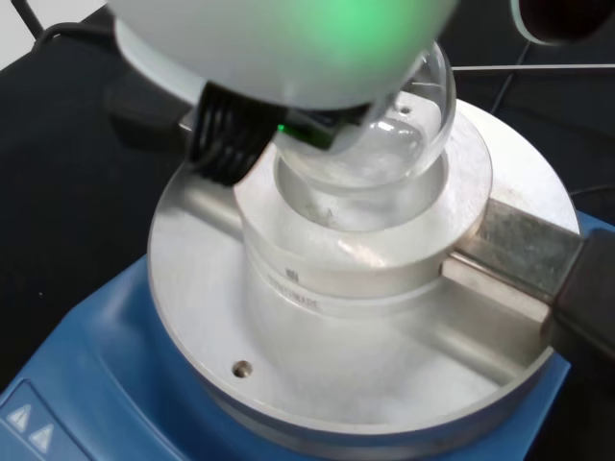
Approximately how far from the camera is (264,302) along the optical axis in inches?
7.18

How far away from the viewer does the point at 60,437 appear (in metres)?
0.198

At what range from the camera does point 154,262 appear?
0.633 ft

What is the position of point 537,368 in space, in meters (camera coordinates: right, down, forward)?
(0.063, 0.038, 0.165)

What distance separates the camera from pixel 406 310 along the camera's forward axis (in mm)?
173

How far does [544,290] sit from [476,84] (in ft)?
0.824

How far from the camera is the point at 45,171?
0.356 meters

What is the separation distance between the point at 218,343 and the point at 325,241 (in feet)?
0.150

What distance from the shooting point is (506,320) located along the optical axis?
6.73 inches

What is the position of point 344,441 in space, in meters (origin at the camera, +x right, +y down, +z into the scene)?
(0.010, 0.059, 0.165)

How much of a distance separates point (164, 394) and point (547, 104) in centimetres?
28.3

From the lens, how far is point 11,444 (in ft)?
0.663

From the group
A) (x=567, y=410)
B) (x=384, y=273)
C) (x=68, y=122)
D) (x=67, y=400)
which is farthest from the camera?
(x=68, y=122)

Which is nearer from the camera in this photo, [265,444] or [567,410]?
[265,444]

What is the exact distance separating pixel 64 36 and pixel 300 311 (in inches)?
14.22

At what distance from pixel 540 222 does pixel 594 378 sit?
0.144ft

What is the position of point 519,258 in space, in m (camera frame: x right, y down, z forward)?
(0.057, 0.007, 0.160)

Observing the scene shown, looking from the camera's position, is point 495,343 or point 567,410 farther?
point 567,410

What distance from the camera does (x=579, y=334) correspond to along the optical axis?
0.472 feet

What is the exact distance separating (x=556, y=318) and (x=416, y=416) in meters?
0.045

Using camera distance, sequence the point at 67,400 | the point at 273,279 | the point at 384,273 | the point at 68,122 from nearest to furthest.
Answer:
1. the point at 384,273
2. the point at 273,279
3. the point at 67,400
4. the point at 68,122

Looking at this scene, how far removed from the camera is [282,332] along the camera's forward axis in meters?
0.175
